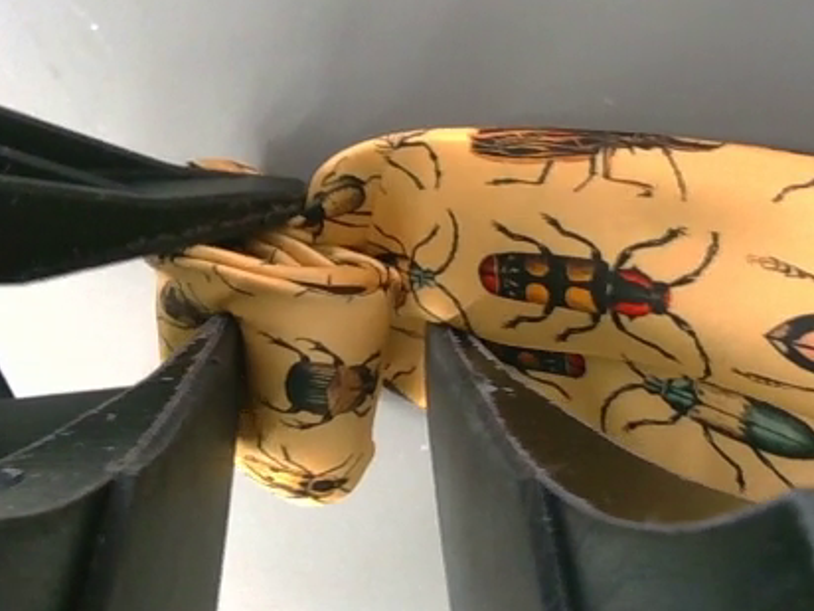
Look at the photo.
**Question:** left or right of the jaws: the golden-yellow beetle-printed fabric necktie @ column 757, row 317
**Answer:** right

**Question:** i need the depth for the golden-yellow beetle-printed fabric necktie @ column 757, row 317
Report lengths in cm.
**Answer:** 9.4 centimeters

